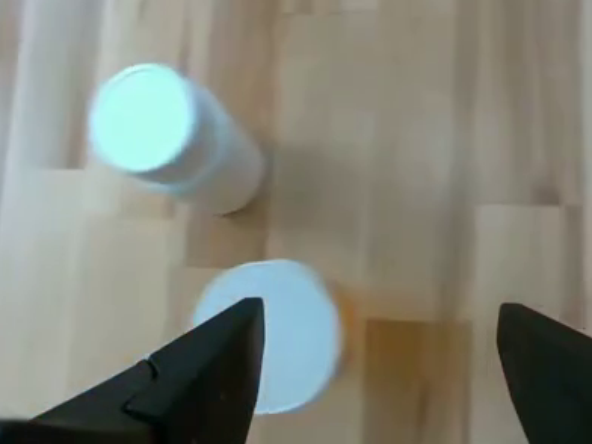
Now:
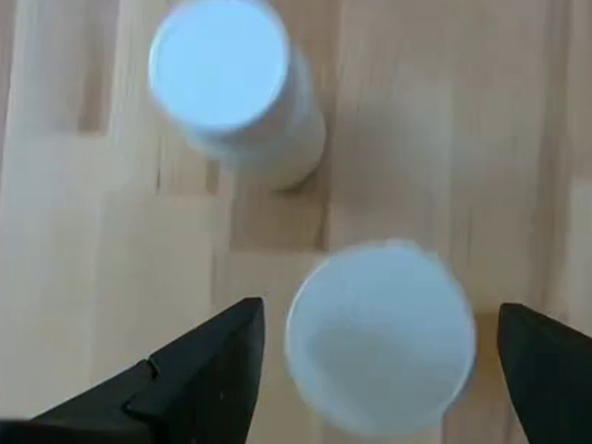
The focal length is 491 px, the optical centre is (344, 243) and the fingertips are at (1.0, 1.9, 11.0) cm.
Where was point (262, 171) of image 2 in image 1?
[200, 200]
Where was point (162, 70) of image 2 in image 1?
[99, 125]
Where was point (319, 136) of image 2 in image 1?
[254, 170]
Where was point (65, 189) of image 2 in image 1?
[51, 216]
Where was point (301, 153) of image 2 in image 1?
[236, 184]
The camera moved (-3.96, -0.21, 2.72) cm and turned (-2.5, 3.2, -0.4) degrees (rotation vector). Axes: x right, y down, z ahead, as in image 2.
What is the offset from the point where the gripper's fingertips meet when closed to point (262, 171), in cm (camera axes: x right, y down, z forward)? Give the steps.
Match in image 1: (200, 200)
Lens distortion: small
With the camera's turn undone = (200, 200) rotated by (2.5, -3.2, 0.4) degrees = (169, 176)
Parallax in x = 169 − 262 = -93 px
Pixels from centre = 169 − 344 = -175 px
Depth = (focal length × move right − pixels from centre × move ahead) ÷ parallax = (491 × (-3.96) − (-175) × 2.72) ÷ (-93) = (-1944.36 − (-476)) ÷ (-93) = -1468.36 ÷ (-93) = 15.8 cm
Right of the camera = (x − centre x) × depth ÷ focal length = (262 − 344) × 15.8 ÷ 491 = -2.6 cm
Down from the camera = (y − centre y) × depth ÷ focal length = (171 − 243) × 15.8 ÷ 491 = -2.3 cm
Offset = (right, down, depth) − fingertips = (-2.6, -2.3, 15.8) − (1.0, 1.9, 11.0) = (-3.6, -4.2, 4.8) cm
Between the fingers? no
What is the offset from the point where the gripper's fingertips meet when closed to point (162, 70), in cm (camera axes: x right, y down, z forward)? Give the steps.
Match in image 1: (99, 125)
Lens distortion: small
With the camera's turn undone = (99, 125) rotated by (2.5, -3.2, 0.4) degrees = (61, 96)
Parallax in x = 61 − 162 = -101 px
Pixels from centre = 61 − 344 = -283 px
Depth = (focal length × move right − pixels from centre × move ahead) ÷ parallax = (491 × (-3.96) − (-283) × 2.72) ÷ (-101) = (-1944.36 − (-769.76)) ÷ (-101) = -1174.6 ÷ (-101) = 11.6 cm
Right of the camera = (x − centre x) × depth ÷ focal length = (162 − 344) × 11.6 ÷ 491 = -4.3 cm
Down from the camera = (y − centre y) × depth ÷ focal length = (70 − 243) × 11.6 ÷ 491 = -4.1 cm
Offset = (right, down, depth) − fingertips = (-4.3, -4.1, 11.6) − (1.0, 1.9, 11.0) = (-5.3, -6.0, 0.6) cm
Between the fingers? no
